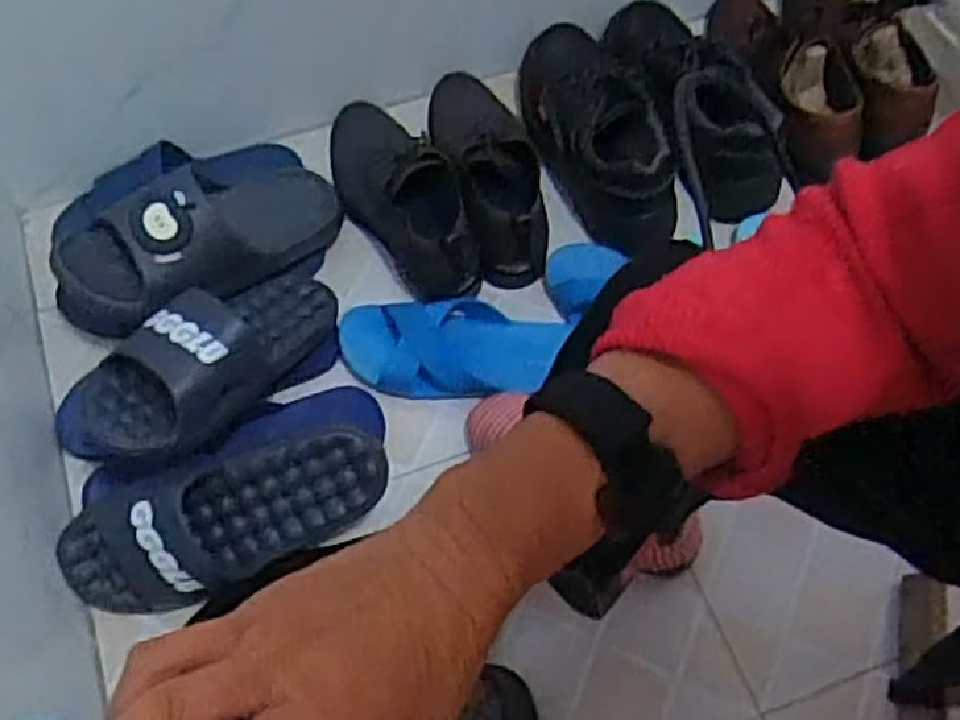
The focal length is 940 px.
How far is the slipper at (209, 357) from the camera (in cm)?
81.4
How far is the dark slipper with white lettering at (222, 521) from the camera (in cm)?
76.9
